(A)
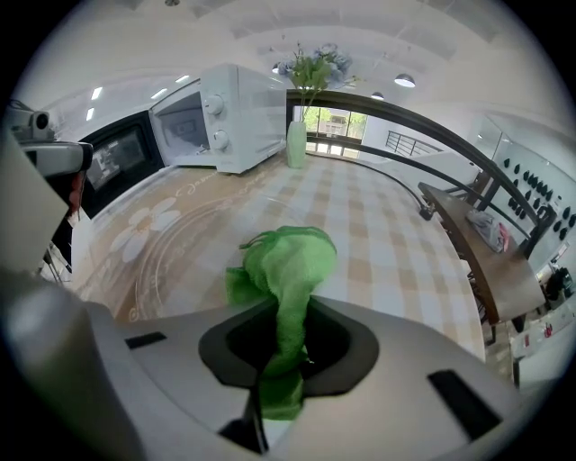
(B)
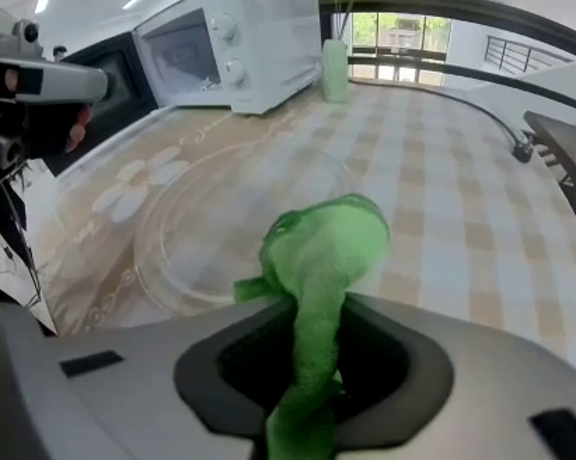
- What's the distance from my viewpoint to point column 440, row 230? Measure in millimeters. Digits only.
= 168
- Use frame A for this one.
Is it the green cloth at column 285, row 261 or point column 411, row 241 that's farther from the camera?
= point column 411, row 241
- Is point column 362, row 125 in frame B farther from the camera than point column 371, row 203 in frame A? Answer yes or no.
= Yes.
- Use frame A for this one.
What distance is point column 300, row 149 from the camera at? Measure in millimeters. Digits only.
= 336
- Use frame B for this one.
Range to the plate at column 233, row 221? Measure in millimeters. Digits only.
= 220
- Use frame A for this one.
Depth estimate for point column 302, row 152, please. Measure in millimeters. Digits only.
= 345
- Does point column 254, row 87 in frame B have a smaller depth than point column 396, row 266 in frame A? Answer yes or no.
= No.
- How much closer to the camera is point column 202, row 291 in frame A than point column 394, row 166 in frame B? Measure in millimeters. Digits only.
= 109
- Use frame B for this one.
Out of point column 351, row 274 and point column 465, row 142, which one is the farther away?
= point column 465, row 142
